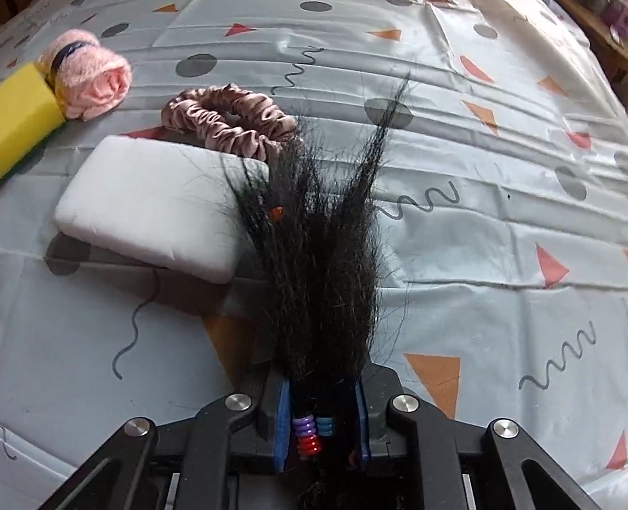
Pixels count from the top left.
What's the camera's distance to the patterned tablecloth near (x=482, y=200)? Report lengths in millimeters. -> 164
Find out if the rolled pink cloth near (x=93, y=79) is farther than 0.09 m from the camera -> yes
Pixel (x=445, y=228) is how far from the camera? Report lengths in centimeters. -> 15
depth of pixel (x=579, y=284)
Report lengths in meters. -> 0.15
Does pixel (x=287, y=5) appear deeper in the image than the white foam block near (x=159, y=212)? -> yes
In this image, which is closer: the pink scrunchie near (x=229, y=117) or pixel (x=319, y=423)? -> pixel (x=319, y=423)
